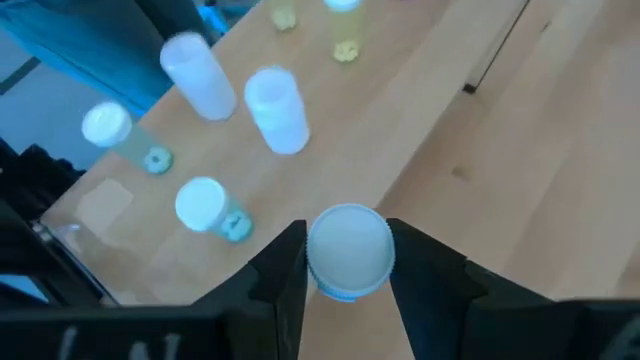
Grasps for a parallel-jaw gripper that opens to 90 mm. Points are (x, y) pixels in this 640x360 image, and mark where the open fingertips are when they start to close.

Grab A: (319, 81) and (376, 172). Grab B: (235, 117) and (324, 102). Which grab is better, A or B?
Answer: B

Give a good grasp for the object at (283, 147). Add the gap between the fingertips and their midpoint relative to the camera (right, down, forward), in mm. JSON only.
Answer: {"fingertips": [[242, 130], [317, 101]], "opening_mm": 54, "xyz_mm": [-26, -41, 218]}

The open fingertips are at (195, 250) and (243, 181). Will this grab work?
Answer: Yes

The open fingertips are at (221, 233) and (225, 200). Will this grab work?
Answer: No

